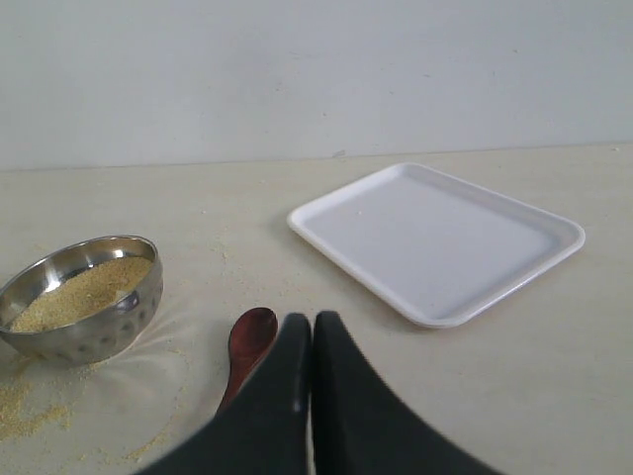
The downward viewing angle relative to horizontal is 32°.
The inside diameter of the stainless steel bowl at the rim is 13.0 centimeters.
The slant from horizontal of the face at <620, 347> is 0°.
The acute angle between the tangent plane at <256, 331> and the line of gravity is 72°.
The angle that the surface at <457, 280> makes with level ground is 1°.
